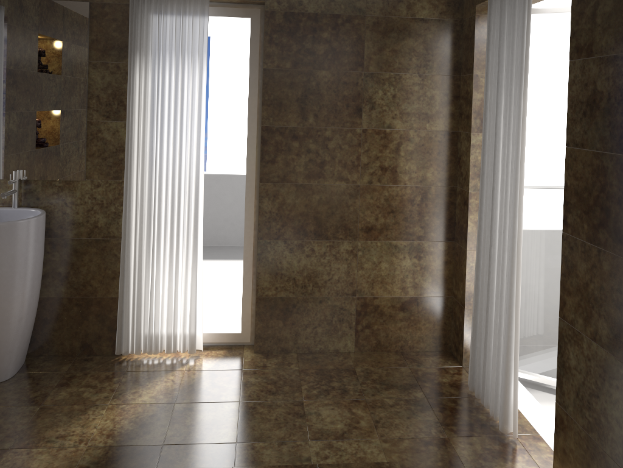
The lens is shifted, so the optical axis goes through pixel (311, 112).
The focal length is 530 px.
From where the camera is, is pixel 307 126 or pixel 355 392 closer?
pixel 355 392

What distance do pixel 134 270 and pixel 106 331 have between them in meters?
0.42

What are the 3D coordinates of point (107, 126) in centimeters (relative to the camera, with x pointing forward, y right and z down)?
(319, -124, 8)

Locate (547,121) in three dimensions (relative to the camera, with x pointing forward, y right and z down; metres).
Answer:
(3.06, 1.37, 0.05)

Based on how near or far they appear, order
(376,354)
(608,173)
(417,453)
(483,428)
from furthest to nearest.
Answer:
(376,354) > (483,428) > (417,453) > (608,173)

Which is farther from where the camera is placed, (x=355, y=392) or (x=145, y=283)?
(x=145, y=283)

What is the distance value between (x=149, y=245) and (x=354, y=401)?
57.5 inches

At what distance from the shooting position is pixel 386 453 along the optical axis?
2.39 meters

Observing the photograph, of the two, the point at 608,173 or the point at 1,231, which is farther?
the point at 1,231

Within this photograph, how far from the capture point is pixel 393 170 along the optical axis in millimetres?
3355

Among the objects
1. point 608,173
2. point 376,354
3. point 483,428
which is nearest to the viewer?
point 608,173

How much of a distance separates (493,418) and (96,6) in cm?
316

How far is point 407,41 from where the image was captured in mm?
3348

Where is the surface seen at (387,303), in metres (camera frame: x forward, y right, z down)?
(3.37, 0.49, 1.22)

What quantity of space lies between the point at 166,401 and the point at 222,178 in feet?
10.4

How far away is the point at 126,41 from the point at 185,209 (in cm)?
108

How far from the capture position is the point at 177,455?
2.33 metres

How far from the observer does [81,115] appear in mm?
3165

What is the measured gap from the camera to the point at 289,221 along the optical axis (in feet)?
10.8

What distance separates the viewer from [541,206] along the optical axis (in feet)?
10.1

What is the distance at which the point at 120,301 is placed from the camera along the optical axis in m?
3.16

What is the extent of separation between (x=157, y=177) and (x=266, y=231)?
0.75m

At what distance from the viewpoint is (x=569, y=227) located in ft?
7.05
